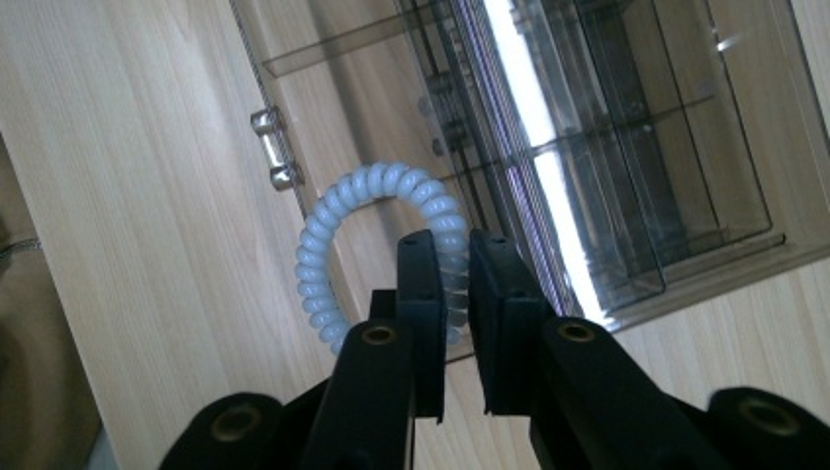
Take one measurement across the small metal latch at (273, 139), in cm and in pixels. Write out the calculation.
Actual span ≈ 3.4 cm
Endpoints: (263, 109), (289, 187)
Apparent span = √((289 - 263)² + (187 - 109)²) = 82 px
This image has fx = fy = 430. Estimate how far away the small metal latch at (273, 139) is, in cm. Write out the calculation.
Depth = focal length × actual span / apparent span = 430 × 3.4 / 82 = 17.8 cm
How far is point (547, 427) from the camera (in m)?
0.07
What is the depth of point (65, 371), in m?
0.29
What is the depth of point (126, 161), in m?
0.26
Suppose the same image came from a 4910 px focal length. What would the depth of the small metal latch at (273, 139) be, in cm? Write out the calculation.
Depth = focal length × actual span / apparent span = 4910 × 3.4 / 82 = 203.6 cm
